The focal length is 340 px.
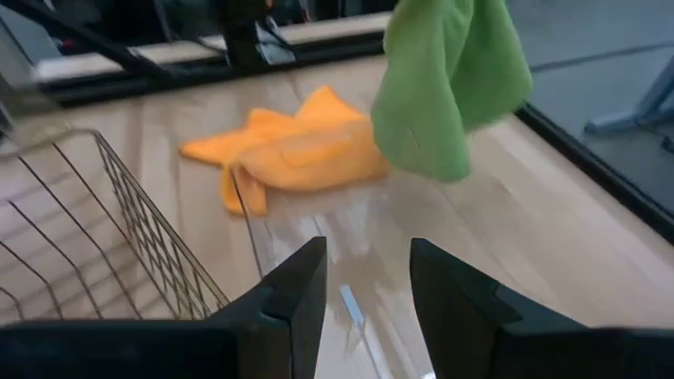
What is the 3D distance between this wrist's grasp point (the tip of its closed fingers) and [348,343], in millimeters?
217

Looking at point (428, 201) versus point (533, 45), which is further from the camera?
point (533, 45)

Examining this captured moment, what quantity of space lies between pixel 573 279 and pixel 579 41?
9.895 feet

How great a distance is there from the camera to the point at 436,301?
8.4 centimetres

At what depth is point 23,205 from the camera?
397 millimetres

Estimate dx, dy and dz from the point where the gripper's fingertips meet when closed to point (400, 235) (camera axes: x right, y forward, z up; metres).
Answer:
(0.058, 0.263, -0.029)

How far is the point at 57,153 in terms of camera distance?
0.460 meters

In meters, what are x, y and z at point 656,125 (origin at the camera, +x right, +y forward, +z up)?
(1.827, 1.935, 0.377)

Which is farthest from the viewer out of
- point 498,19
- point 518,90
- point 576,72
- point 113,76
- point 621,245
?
point 576,72

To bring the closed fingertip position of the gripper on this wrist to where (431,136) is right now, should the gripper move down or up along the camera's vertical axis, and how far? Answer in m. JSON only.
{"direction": "up", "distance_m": 0.066}

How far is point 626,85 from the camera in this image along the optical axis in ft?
7.132

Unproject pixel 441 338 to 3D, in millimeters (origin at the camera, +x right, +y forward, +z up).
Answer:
(25, 81, -35)

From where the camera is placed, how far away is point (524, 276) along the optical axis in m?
0.338

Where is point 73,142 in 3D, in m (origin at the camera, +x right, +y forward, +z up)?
(-0.371, 0.475, 0.069)

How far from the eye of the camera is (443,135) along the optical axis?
285 mm

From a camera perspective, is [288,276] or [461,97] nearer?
[288,276]

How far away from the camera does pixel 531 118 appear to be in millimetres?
500

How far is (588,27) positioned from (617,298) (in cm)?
332.4

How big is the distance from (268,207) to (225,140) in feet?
0.411

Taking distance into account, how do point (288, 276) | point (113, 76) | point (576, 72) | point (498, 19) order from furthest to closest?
point (576, 72)
point (113, 76)
point (498, 19)
point (288, 276)

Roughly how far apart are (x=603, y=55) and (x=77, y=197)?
125.66 inches

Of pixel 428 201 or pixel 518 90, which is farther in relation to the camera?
pixel 428 201

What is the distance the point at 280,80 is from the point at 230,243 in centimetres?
33.7

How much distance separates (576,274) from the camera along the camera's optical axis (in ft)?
1.116

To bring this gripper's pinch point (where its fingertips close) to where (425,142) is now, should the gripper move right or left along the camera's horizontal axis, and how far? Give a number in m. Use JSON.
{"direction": "right", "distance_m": 0.067}

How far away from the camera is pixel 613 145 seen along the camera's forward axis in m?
1.824

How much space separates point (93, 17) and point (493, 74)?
2740mm
